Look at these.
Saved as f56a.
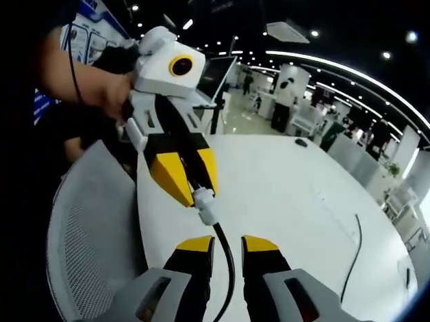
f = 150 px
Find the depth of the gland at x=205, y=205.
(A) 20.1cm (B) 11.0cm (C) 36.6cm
(B) 11.0cm
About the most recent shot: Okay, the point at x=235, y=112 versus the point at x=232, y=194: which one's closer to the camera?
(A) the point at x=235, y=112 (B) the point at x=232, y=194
(B) the point at x=232, y=194
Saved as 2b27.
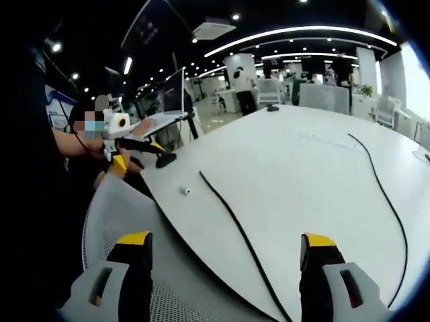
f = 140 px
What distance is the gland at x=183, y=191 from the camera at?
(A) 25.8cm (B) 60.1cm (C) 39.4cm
(C) 39.4cm
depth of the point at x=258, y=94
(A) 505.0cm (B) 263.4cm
(B) 263.4cm
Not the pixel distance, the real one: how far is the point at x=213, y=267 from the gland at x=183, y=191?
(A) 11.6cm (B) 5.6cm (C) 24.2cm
(C) 24.2cm
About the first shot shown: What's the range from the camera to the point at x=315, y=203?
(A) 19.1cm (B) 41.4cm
(B) 41.4cm
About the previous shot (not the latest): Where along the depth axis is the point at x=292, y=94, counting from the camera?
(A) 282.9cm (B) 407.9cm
(A) 282.9cm
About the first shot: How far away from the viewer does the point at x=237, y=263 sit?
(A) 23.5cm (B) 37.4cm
(A) 23.5cm
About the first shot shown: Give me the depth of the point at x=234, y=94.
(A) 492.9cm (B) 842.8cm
(A) 492.9cm
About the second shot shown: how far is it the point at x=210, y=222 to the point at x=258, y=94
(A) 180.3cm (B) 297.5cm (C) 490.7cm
(B) 297.5cm
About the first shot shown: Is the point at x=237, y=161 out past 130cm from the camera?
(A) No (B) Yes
(A) No
